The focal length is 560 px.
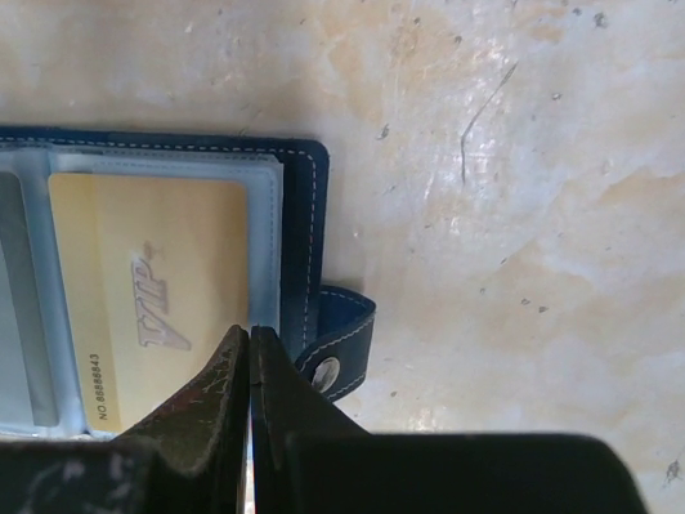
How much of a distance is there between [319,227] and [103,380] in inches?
3.24

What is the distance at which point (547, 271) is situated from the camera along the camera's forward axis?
162 millimetres

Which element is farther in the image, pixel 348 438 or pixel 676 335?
pixel 676 335

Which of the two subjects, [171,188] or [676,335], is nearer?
[171,188]

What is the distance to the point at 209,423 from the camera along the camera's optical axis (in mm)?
80

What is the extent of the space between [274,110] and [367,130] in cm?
2.4

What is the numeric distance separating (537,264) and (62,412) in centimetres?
15.1

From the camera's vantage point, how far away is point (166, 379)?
16.2 centimetres

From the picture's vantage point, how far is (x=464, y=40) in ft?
0.452

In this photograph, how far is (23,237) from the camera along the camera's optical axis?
0.470ft

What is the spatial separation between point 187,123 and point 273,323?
0.059 meters

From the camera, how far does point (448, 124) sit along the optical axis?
0.146 metres

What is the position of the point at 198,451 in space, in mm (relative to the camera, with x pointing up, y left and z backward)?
(-25, 18, -68)

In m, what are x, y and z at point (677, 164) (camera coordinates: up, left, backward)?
(0.023, -0.083, -0.151)

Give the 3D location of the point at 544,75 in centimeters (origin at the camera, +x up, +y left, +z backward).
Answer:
(4.4, -4.8, -14.2)

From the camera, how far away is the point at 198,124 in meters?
0.143

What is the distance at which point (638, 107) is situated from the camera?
0.145 meters

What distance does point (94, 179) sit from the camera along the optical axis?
13.8 cm

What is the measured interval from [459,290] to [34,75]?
0.427 ft

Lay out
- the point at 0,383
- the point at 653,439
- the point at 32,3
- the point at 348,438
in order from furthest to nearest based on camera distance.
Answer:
the point at 653,439 > the point at 0,383 > the point at 32,3 > the point at 348,438

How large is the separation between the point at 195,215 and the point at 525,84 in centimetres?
8.8

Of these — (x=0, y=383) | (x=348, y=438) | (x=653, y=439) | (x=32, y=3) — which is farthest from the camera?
(x=653, y=439)

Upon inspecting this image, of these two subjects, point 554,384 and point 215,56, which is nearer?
point 215,56
